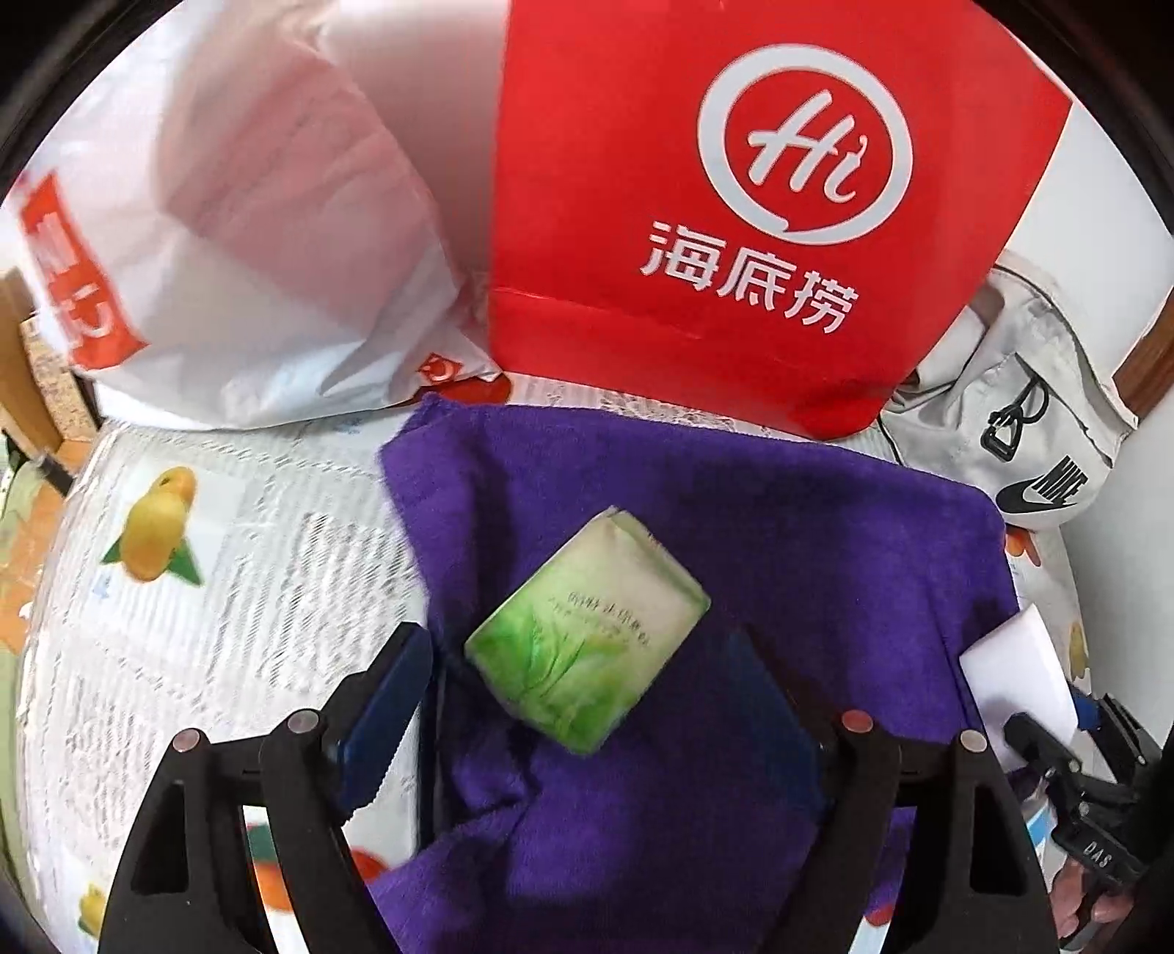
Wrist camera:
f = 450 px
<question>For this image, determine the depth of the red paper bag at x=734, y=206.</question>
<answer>around 13.5 centimeters</answer>
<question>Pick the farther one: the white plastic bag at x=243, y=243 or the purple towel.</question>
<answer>the purple towel</answer>
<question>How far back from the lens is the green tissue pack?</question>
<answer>around 14.0 centimeters</answer>
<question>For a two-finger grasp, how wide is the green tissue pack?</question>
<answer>around 5.4 centimeters</answer>
